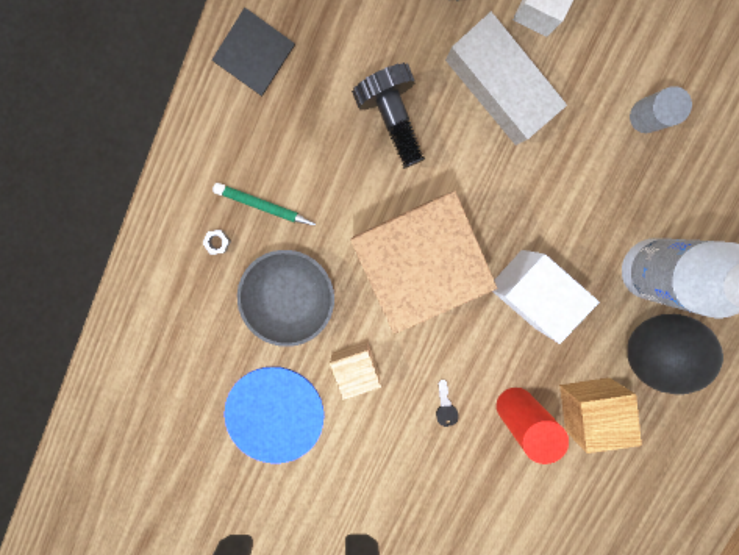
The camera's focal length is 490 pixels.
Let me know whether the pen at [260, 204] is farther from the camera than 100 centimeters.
no
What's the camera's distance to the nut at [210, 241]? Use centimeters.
42.0 centimeters
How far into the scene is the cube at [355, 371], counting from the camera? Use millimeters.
405 millimeters
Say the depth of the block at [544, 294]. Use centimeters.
37.6 centimeters
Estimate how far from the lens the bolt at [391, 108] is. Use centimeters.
38.2 centimeters
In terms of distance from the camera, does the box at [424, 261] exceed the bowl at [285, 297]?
no
